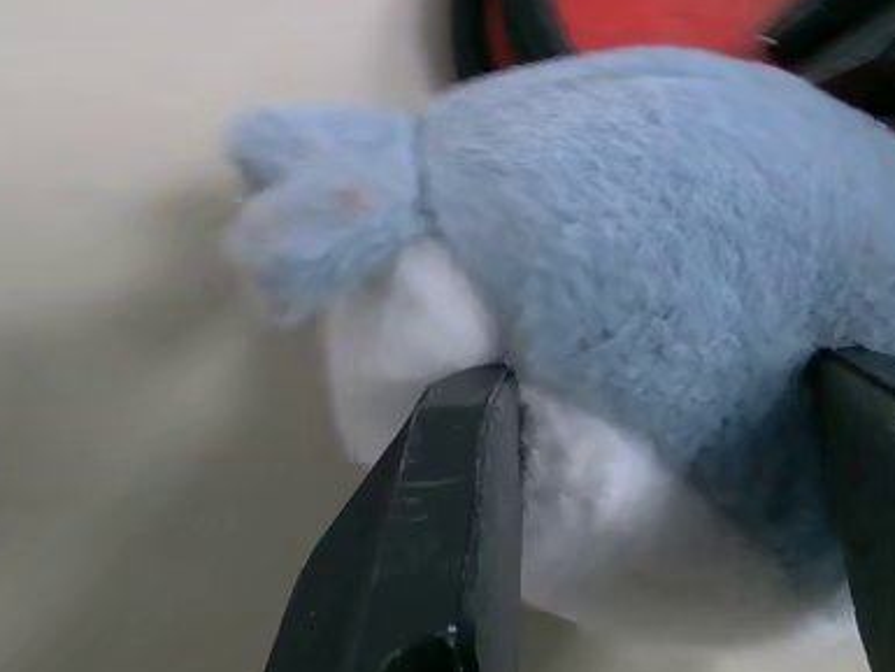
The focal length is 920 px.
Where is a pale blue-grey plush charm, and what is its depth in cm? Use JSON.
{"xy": [647, 280], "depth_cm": 9.4}
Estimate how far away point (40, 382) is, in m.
0.119
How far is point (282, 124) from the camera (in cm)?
10.9
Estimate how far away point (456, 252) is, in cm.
9.8
